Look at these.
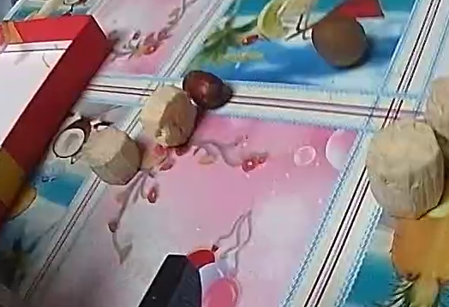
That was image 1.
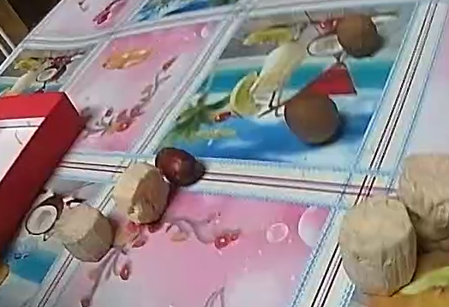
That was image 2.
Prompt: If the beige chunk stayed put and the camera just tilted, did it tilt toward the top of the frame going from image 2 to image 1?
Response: no

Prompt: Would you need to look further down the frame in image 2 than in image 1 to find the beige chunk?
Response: yes

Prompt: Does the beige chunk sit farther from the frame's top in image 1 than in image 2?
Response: no

